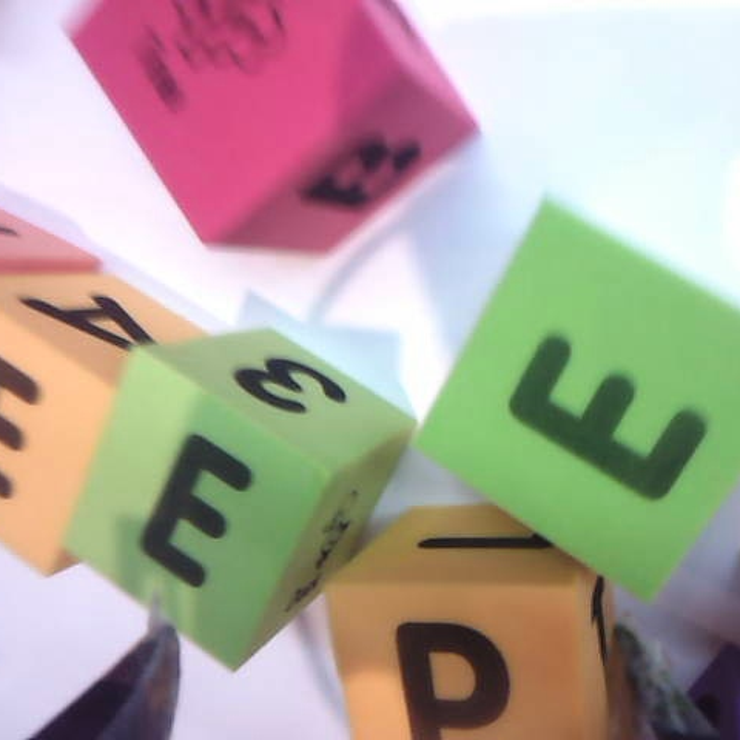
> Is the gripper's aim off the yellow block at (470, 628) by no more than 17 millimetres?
No.
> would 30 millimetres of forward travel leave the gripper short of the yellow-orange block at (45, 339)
Yes.
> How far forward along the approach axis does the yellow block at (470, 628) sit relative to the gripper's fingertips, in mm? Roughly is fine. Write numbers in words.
Twenty-four millimetres.
